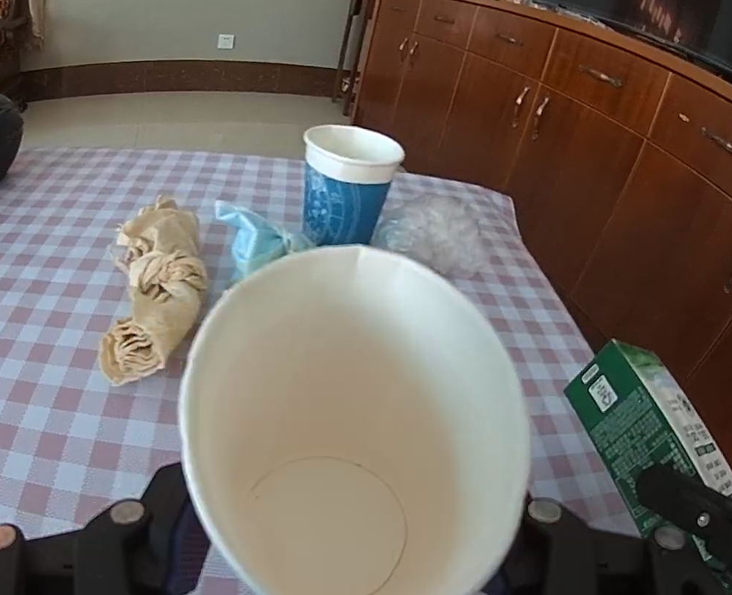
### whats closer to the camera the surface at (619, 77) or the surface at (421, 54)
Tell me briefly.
The surface at (619, 77), it seems.

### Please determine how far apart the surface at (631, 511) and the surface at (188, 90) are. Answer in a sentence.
I get 2.687 m.

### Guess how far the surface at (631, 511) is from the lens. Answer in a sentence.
It's roughly 0.158 m from the lens.

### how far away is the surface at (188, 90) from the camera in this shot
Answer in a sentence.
Its depth is about 2.235 m.

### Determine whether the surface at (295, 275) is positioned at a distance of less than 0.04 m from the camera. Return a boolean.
false

